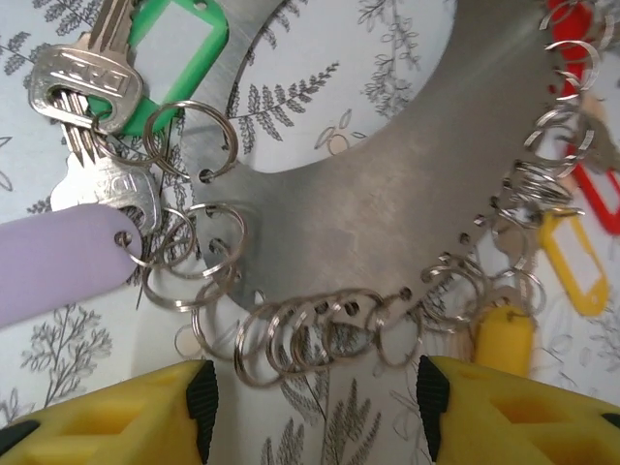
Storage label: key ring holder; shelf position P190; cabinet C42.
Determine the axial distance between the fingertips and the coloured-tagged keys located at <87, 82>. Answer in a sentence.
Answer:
The axial distance from the jaws to the coloured-tagged keys located at <87, 82> is 1.4 inches.
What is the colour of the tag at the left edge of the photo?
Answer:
The tag at the left edge is light purple.
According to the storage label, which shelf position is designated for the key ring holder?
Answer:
The designated shelf position is P190.
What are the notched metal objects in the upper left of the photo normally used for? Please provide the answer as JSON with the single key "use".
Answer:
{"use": "opening and closing locks"}
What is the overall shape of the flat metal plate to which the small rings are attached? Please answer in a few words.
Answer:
A curved arc or partial ring
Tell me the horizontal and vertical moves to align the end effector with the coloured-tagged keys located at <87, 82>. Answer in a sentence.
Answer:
For a straight-on approach to the coloured-tagged keys located at <87, 82>, shift the end effector 2.3 inches to the left and 2.6 inches up.
